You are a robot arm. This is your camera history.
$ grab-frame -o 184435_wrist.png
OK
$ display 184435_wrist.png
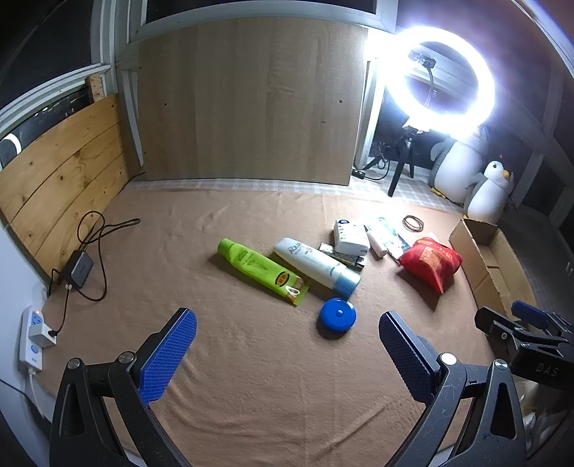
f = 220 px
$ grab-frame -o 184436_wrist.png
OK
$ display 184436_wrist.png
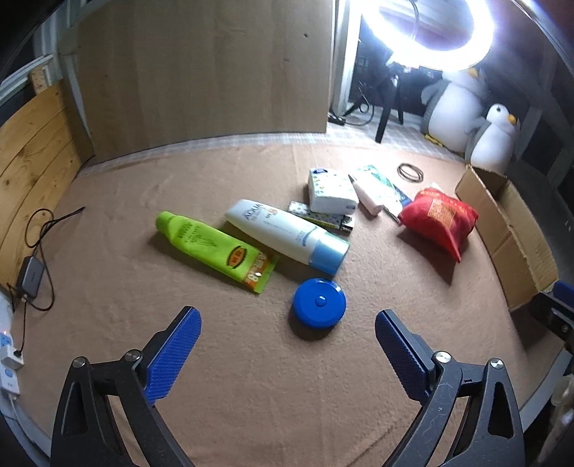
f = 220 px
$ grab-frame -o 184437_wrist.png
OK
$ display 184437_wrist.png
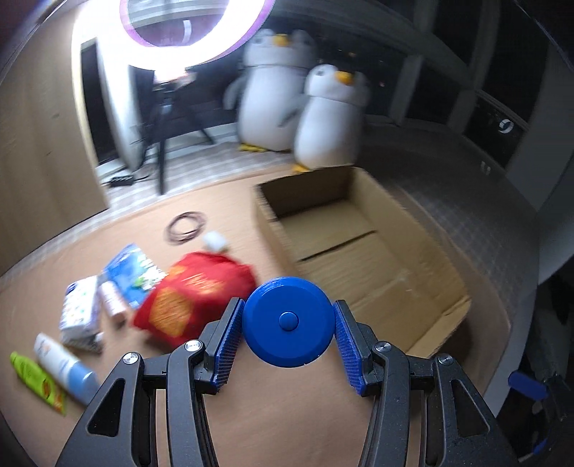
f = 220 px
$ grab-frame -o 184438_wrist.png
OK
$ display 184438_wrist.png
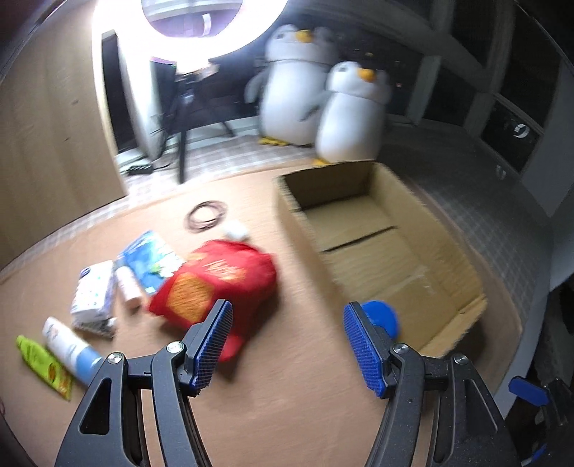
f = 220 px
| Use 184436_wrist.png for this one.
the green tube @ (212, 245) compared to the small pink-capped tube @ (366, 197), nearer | green tube |
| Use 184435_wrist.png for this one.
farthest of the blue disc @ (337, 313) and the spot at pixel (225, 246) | spot at pixel (225, 246) |
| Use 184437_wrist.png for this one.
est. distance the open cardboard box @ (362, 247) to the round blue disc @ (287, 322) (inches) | 8 |
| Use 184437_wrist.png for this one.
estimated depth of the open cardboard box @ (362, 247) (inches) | 11 |
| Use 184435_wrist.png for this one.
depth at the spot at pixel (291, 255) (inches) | 13 |
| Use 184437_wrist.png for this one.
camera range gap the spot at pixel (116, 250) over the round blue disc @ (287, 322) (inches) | 6 |
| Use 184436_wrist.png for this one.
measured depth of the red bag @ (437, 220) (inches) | 9 |
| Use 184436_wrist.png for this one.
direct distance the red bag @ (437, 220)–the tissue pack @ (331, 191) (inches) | 5 |
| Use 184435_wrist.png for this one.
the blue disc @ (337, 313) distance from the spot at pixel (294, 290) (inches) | 3 |
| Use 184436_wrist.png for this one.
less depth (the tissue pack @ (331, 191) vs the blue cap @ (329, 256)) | blue cap |
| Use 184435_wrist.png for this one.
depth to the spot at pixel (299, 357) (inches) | 10 |
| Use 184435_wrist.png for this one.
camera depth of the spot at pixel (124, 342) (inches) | 9 |
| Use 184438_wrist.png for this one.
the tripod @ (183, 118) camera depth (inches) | 12 |
